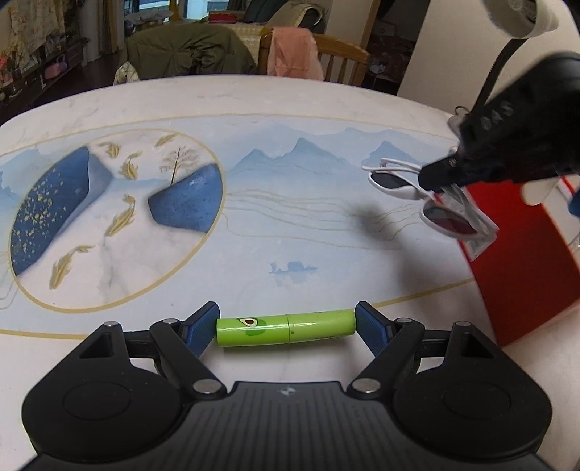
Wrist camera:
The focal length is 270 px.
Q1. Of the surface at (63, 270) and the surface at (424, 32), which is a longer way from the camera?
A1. the surface at (424, 32)

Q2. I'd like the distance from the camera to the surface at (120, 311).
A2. about 0.163 m

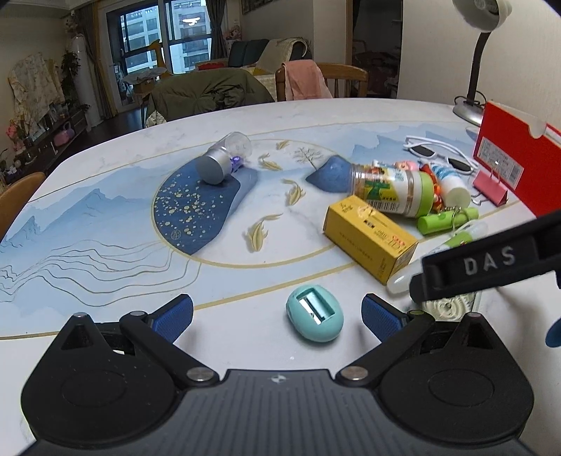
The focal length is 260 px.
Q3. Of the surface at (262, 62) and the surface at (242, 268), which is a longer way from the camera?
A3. the surface at (262, 62)

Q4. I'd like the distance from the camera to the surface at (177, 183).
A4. about 0.311 m

